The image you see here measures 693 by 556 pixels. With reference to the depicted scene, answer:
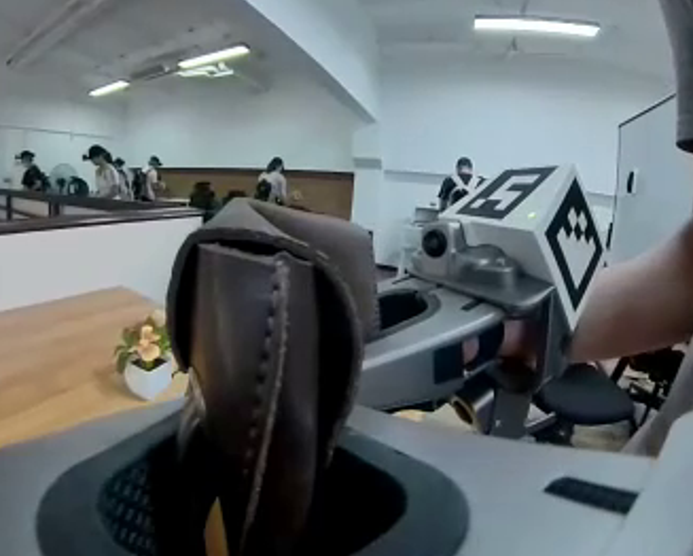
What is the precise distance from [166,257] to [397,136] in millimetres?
3857

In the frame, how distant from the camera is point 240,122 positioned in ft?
15.512

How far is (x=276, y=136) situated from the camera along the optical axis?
15.393ft

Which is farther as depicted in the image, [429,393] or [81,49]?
[81,49]

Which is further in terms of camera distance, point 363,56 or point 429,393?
point 363,56

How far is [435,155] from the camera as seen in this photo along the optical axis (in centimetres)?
416.3

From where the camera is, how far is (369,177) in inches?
174.64

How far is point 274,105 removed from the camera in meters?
4.580

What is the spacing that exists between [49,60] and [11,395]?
22.315ft

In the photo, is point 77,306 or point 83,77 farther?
point 83,77

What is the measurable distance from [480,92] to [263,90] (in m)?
3.220

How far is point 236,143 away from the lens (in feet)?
15.800

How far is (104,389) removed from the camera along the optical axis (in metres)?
0.466

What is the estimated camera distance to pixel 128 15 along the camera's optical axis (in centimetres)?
268.7

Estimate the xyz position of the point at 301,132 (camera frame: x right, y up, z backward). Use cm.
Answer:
(-59.6, 222.8, -460.9)

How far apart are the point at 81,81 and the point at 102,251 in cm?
669.6

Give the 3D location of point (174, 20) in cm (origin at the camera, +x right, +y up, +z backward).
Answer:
(-206.7, 347.2, -300.9)
